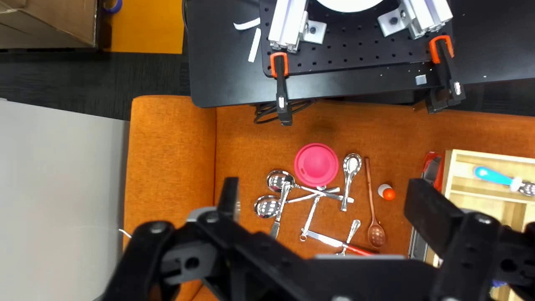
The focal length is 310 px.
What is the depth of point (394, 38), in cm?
50.3
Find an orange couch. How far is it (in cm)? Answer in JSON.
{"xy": [197, 145], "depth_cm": 81.1}
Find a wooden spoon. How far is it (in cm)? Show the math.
Location: (376, 231)
Endpoints: (364, 164), (378, 247)
Size in the image = sqrt((378 - 364)^2 + (247 - 164)^2) = 84 px
True size ≈ 21.9 cm
Depth = focal length * true size / size in the image = 310 * 21.9 / 84 = 80.8 cm
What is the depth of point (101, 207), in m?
0.806
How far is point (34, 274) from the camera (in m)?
0.610
